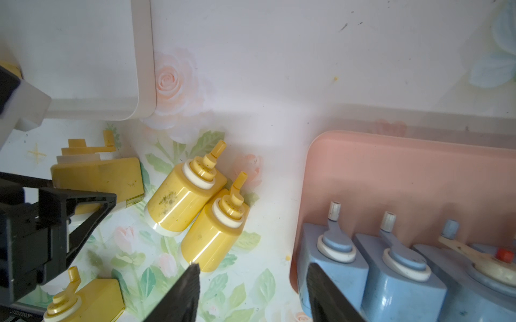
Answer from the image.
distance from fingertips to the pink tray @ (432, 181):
243 millimetres.
